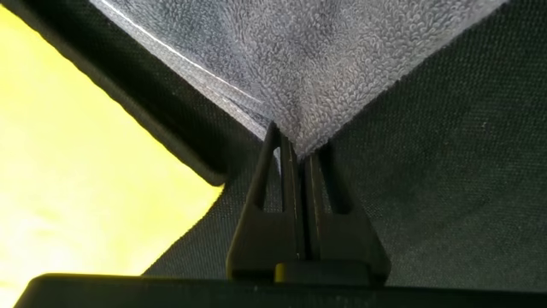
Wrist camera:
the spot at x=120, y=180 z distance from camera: 138 millimeters
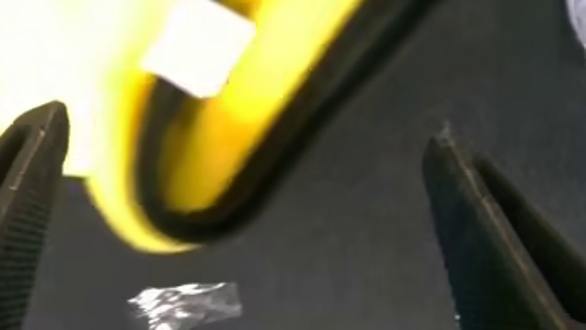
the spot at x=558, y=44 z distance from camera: 256 millimeters
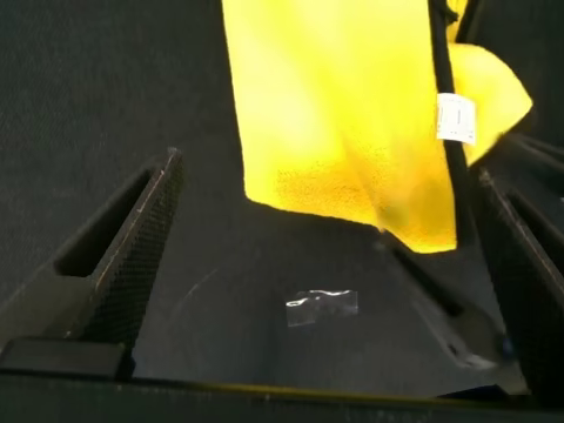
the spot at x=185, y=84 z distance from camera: 228 millimeters
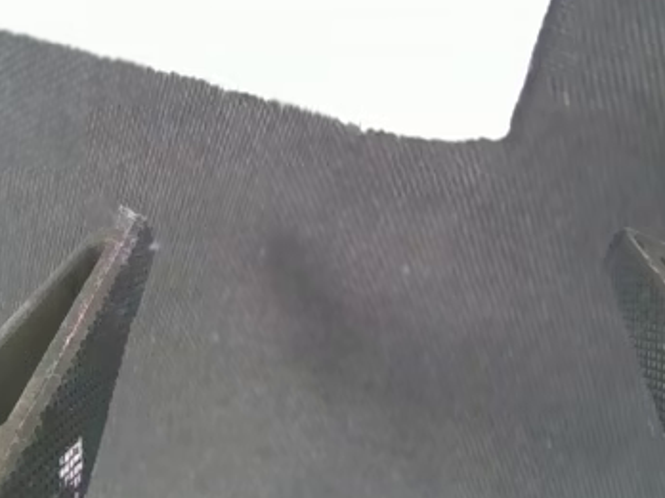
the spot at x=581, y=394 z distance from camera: 190 millimeters
